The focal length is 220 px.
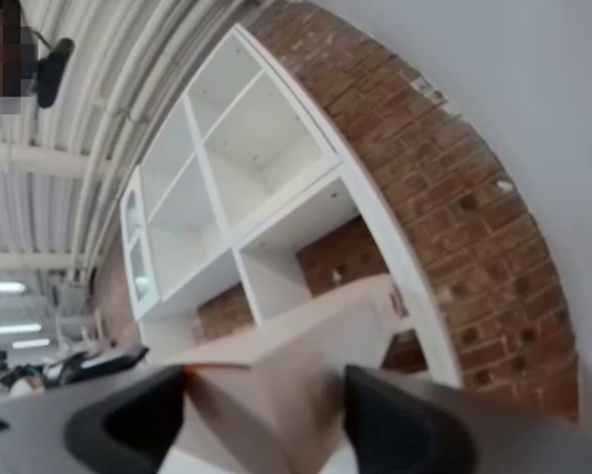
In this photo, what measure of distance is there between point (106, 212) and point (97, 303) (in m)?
2.02

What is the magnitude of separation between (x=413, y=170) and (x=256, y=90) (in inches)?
17.48

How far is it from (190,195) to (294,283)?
478 mm

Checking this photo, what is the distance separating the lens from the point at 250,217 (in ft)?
1.41

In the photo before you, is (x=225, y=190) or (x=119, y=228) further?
(x=119, y=228)

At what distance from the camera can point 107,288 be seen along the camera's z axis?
213.2cm

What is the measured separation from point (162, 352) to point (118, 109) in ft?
4.72

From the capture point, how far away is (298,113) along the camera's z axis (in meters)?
0.39

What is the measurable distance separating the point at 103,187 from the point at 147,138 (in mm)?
610

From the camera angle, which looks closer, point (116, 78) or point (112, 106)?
point (112, 106)

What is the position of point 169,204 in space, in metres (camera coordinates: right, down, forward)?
(-0.440, -0.123, 0.701)

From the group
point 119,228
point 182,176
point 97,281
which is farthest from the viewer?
point 97,281

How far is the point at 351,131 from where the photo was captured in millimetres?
666

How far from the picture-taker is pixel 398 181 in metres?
0.58

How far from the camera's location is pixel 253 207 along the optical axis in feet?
1.94

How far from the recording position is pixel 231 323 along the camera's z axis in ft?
2.88

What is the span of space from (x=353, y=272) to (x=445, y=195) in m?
0.31

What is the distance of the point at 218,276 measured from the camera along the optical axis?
0.62 m

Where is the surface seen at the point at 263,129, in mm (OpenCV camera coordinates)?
(-86, -310, 608)

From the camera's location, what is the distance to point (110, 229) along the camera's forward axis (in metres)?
1.87

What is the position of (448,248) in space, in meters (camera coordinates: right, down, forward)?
(0.375, 0.021, 0.504)

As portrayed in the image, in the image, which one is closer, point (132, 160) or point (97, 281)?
point (132, 160)

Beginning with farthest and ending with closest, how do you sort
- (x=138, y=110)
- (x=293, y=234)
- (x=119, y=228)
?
(x=119, y=228) > (x=138, y=110) > (x=293, y=234)
